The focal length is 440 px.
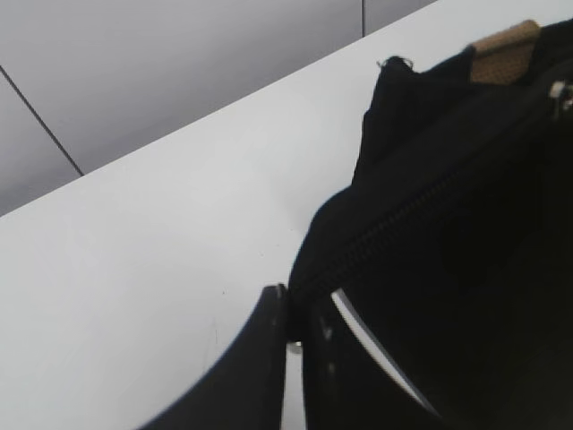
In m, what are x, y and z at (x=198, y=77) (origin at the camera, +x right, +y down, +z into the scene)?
(-0.109, -0.150, 0.528)

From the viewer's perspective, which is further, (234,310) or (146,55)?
(146,55)

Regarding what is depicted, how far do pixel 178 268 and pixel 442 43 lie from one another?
1.084 ft

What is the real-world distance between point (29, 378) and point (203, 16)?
385 mm

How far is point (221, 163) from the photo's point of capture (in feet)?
1.195

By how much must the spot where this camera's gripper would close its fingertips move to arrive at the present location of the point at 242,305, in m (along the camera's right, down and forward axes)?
(-0.032, 0.032, 0.158)

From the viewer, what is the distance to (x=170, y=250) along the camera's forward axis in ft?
1.029

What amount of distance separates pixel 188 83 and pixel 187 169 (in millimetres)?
201

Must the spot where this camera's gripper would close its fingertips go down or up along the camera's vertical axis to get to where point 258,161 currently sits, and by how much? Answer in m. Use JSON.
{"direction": "up", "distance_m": 0.066}

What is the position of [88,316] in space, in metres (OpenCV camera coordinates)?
(-0.132, 0.075, 0.292)

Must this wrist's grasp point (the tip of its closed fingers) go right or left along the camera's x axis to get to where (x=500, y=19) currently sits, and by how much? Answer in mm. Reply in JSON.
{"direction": "right", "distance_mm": 211}

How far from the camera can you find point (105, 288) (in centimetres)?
30.3

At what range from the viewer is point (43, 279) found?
31.7 cm

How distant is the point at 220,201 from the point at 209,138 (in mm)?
75

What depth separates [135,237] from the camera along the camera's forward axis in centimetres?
32.6

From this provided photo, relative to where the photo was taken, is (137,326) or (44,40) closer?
(137,326)

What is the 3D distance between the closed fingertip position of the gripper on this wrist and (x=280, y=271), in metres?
0.173

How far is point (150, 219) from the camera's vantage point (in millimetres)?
336

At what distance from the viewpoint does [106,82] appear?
471 millimetres

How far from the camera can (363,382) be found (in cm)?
7.5

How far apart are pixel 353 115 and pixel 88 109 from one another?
11.35 inches

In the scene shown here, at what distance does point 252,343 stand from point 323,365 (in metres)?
0.016

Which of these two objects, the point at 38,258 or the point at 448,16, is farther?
the point at 448,16

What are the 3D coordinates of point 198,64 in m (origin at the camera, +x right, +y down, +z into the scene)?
(-0.107, -0.161, 0.518)

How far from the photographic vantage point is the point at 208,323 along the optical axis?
0.273 metres
